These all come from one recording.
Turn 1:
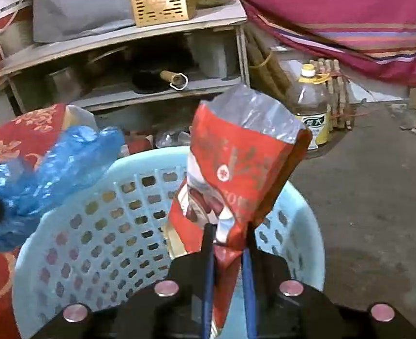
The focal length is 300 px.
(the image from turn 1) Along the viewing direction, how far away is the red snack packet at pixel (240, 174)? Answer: 0.107 m
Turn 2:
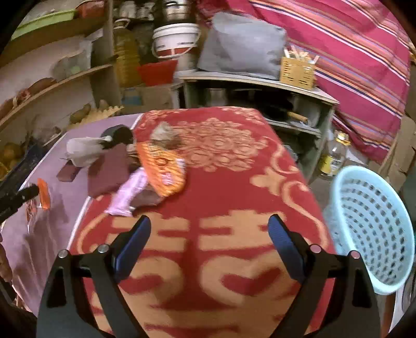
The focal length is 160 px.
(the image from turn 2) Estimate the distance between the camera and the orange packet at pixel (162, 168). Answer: 0.206 m
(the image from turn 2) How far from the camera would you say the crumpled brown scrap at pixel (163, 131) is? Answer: 0.272 m
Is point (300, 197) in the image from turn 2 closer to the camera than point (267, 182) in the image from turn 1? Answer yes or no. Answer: No
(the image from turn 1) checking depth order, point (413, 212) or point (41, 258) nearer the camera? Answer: Point (41, 258)
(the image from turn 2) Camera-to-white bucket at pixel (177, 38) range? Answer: 0.688 m
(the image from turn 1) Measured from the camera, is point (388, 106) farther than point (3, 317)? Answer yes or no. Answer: Yes
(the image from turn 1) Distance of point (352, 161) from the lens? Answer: 1.007 m
